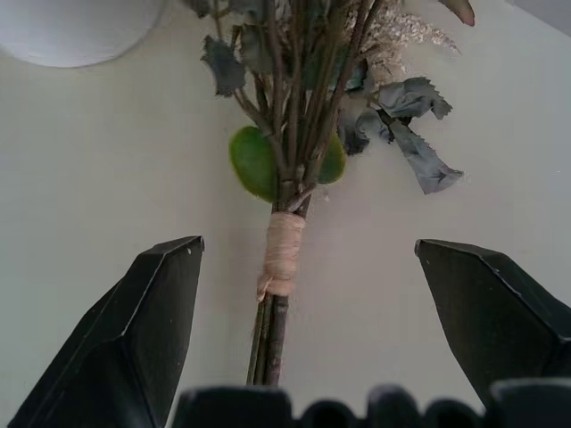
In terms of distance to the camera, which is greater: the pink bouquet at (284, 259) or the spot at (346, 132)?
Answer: The spot at (346, 132), by depth.
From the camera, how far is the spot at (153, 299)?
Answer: The camera is 6.6 centimetres from the spot at (153, 299).
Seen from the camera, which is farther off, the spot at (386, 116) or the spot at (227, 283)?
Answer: The spot at (386, 116) lies farther out.
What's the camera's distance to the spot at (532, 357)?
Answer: I'd say 6.1 centimetres.
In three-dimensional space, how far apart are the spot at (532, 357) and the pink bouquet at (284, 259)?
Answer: I'd say 8.4 centimetres.
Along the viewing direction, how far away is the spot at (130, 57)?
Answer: Estimated at 17.5 centimetres.
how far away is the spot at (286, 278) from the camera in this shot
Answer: I'd say 13.1 centimetres.
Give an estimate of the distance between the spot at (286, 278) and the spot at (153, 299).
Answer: It comes to 7.1 centimetres.
